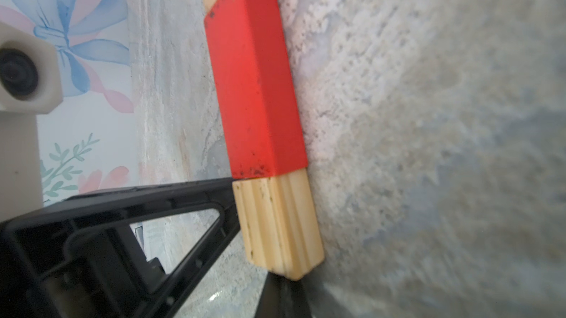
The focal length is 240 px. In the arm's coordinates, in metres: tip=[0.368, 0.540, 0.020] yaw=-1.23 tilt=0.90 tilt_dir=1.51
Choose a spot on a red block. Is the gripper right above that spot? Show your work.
Red block: pixel (245, 36)
Where the gripper would land: (291, 272)
Gap right in the image ≈ -0.003 m
Gap up in the image ≈ 0.082 m
Image right, in the arm's axes = (cos(yaw), sin(yaw)) = (cos(-1.23), sin(-1.23)) = (0.334, -0.942)
Image up, in the arm's axes = (-sin(yaw), cos(yaw)) = (0.942, 0.334)
Move = gap right × image right + gap up × image up = -0.003 × (0.334, -0.942) + 0.082 × (0.942, 0.334) = (0.076, 0.030) m
Target = tip + move = (0.368, 0.540) + (0.076, 0.030) = (0.444, 0.570) m
Distance to move = √(0.076² + 0.030²) = 0.082 m
Lined up (within 0.02 m)? 0.082 ≥ 0.02, so no
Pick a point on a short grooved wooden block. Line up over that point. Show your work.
Short grooved wooden block: pixel (276, 208)
Where the gripper would land: (291, 272)
Gap right in the image ≈ 0.009 m, ignoring height (the point only appears left of the landing spot because of the viewpoint)
Gap up in the image ≈ 0.033 m
Image right, in the arm's axes = (cos(yaw), sin(yaw)) = (cos(-1.23), sin(-1.23)) = (0.334, -0.942)
Image up, in the arm's axes = (-sin(yaw), cos(yaw)) = (0.942, 0.334)
Move = gap right × image right + gap up × image up = 0.009 × (0.334, -0.942) + 0.033 × (0.942, 0.334) = (0.034, 0.003) m
Target = tip + move = (0.368, 0.540) + (0.034, 0.003) = (0.402, 0.543) m
Distance to move = √(0.034² + 0.003²) = 0.034 m
Lined up before moving (within 0.02 m)? 0.034 ≥ 0.02, so no
